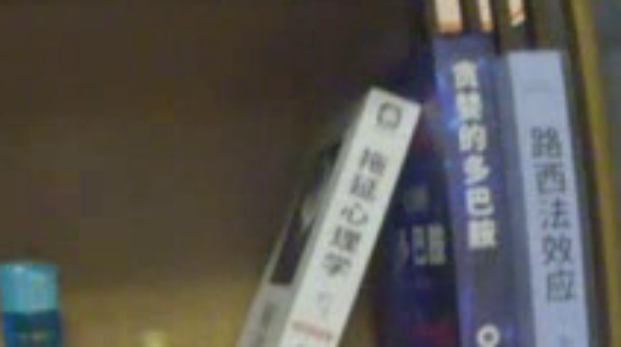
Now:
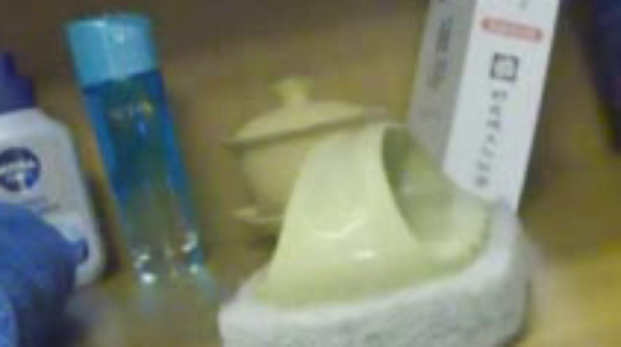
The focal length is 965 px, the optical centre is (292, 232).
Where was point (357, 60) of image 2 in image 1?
[199, 312]
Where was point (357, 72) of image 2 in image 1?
[198, 322]
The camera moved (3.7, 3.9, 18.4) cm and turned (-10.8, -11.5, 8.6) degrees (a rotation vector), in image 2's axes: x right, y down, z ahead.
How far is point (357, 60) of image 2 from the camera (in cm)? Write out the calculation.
Same point in image 1: (199, 312)
Lens distortion: too large to triangulate
Depth ≈ 53.2 cm
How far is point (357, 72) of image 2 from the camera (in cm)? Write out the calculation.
Same point in image 1: (198, 322)
Lens distortion: too large to triangulate
Depth ≈ 53.2 cm
